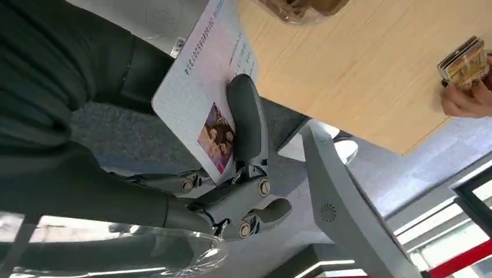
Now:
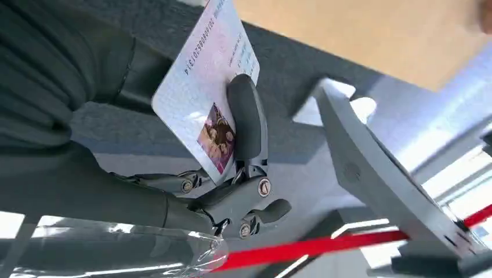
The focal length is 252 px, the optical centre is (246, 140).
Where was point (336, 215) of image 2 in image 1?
[310, 249]
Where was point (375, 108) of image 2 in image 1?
[356, 150]
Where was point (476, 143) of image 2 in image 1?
[447, 194]
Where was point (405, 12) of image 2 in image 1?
[379, 91]
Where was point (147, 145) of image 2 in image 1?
[130, 159]
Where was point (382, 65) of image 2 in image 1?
[357, 130]
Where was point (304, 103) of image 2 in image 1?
[291, 139]
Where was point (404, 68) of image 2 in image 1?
[376, 134]
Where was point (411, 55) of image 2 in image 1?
[383, 125]
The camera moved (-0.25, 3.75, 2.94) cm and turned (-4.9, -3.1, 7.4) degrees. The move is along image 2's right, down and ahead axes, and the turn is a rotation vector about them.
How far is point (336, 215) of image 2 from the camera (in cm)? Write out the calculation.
In image 1: (310, 249)
Lens distortion: small
Corrected for the turn = (310, 249) rotated by (4.9, 3.1, -7.4) degrees = (334, 216)
Disparity in x = 334 - 336 = -2 px, too small to triangulate
Depth ≈ 320.4 cm
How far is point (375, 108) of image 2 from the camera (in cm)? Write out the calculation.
In image 1: (356, 150)
Lens distortion: small
Corrected for the turn = (356, 150) rotated by (4.9, 3.1, -7.4) degrees = (372, 113)
Disparity in y = 113 - 108 = 5 px, too small to triangulate
Depth ≈ 181.4 cm
